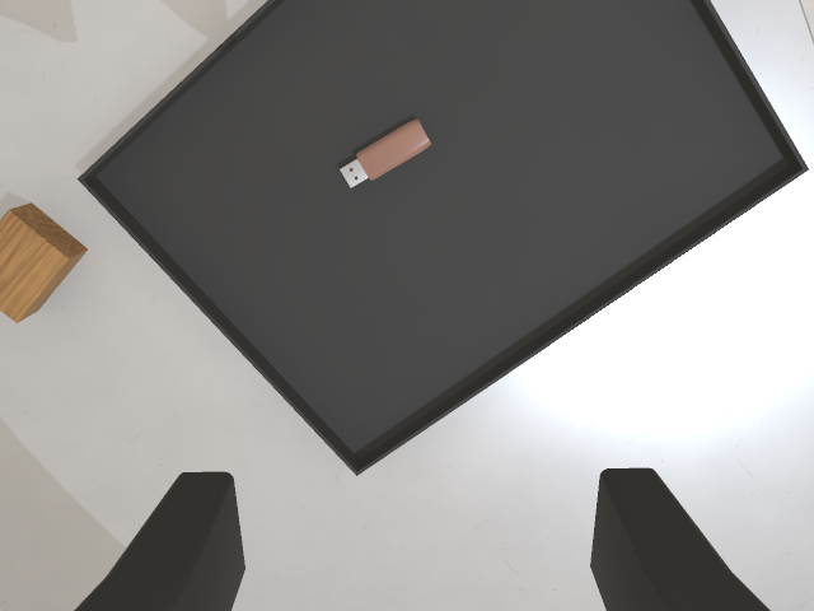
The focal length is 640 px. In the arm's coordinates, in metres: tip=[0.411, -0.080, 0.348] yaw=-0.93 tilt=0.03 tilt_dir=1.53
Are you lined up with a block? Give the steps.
Block: at (32, 260)
Spot straight below the gripper: (422, 202)
Offset right in the image ≈ -0.221 m
Offset up in the image ≈ -0.026 m
Image right, in the arm's axes = (cos(yaw), sin(yaw)) = (cos(-0.93), sin(-0.93)) = (0.598, -0.802)
Image up, in the arm's axes = (-sin(yaw), cos(yaw)) = (0.802, 0.598)
Move = offset right · image right + offset up · image up = -0.221 · (0.598, -0.802) + (-0.026) · (0.802, 0.598) = (-0.153, 0.162) m
Target = tip + move = (0.411, -0.080) + (-0.153, 0.162) = (0.258, 0.082) m
Length of the move = √((-0.153)² + 0.162²) = 0.223 m
Lined up (within 0.02 m)? 0.223 ≥ 0.02, so no
